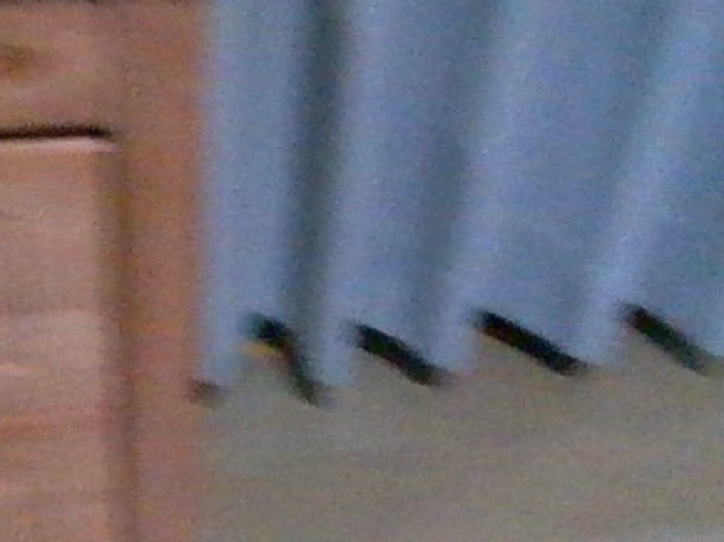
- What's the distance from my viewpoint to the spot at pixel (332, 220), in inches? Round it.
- 33 inches
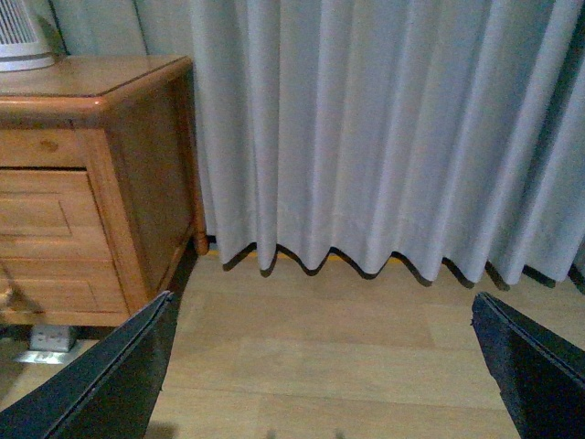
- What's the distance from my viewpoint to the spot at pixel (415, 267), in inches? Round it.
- 39 inches
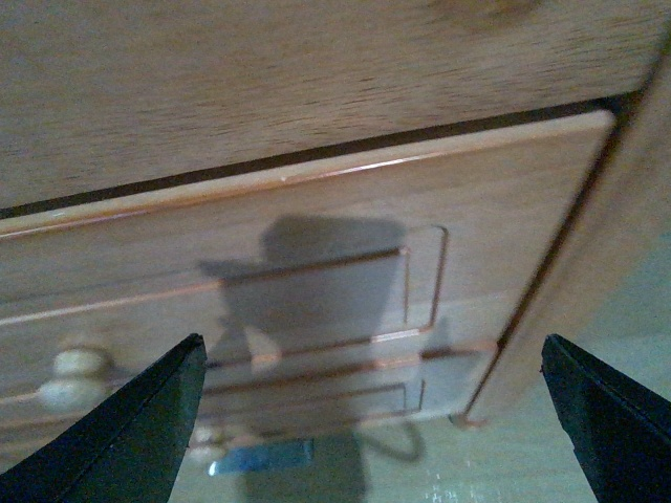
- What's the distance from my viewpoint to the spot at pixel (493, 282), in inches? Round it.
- 6 inches
